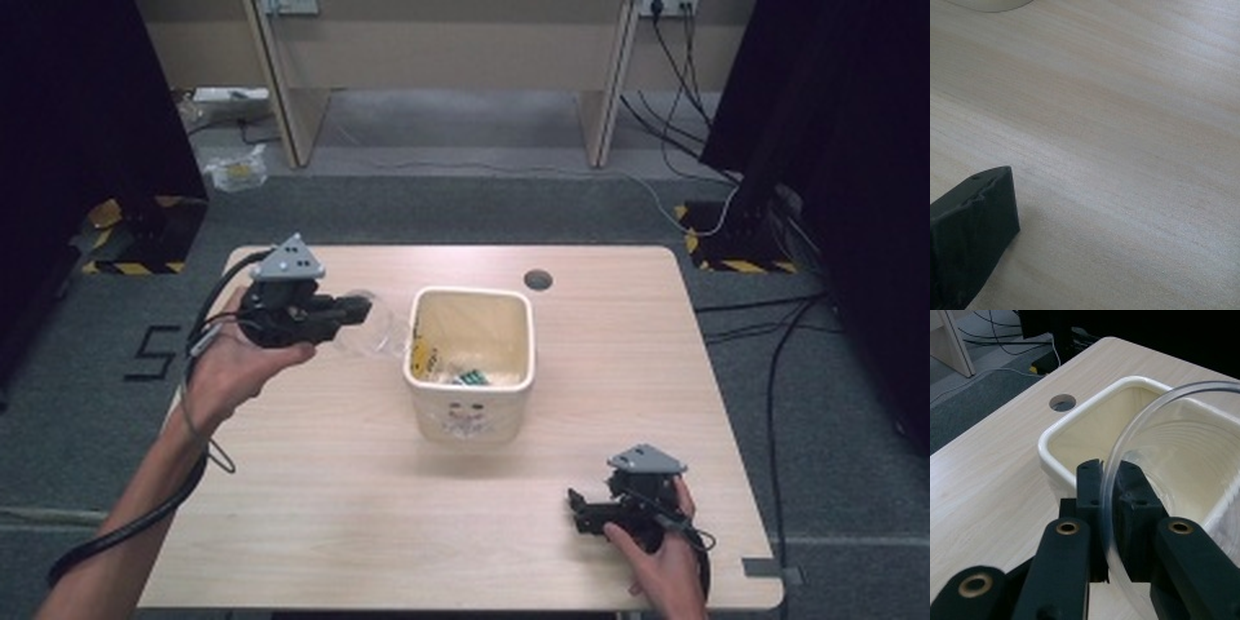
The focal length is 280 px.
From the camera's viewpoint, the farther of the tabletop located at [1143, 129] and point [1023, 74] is point [1023, 74].
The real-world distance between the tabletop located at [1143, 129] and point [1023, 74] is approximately 6.5 centimeters.
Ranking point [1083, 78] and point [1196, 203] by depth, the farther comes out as point [1083, 78].
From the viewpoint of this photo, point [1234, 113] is 11.7 centimeters away.
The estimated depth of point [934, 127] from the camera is 13.2 centimeters.
